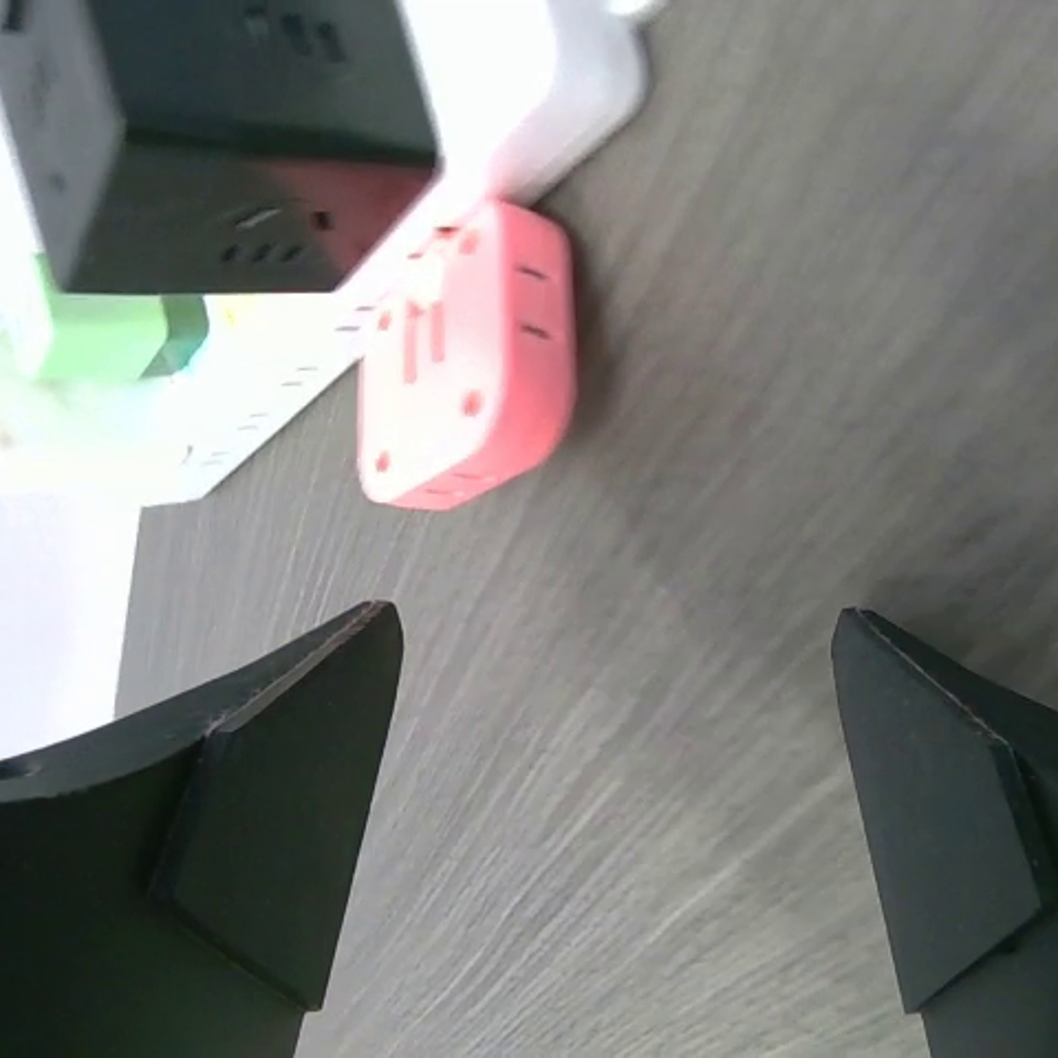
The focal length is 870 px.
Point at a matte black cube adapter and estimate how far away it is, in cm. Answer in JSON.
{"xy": [212, 144], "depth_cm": 14.0}
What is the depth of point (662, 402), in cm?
18.1
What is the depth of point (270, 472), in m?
0.327
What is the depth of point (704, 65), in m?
0.160
